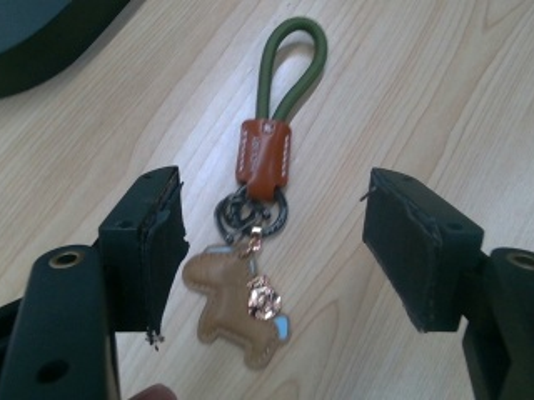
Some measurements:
Before I go further, how long is the orange leather clasp near (x=266, y=135)? Measure in centimetres. Return JSON. Answer: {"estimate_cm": 4.0}
would the orange leather clasp near (x=266, y=135) be more than 1 cm across
Return JSON. Answer: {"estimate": true}
Compute the norm of the vector from the orange leather clasp near (x=266, y=135) to the keychain near (x=242, y=317). Measure in centimetres. Return JSON. Answer: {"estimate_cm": 8.6}
